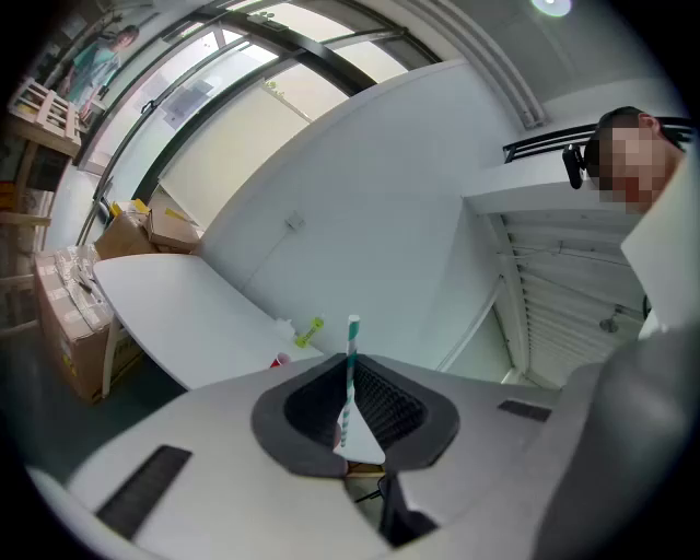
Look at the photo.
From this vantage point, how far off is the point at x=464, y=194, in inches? 43.4 inches.
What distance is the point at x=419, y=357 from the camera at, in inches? 51.8 inches.
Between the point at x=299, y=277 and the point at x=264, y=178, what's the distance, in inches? 22.8 inches.
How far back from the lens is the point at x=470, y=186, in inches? 43.6 inches.
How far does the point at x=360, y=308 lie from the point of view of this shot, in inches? 41.5 inches.
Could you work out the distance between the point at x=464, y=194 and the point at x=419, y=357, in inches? 56.6 inches.
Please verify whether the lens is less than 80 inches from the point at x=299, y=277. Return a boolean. True
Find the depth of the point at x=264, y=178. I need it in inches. 29.3 inches.
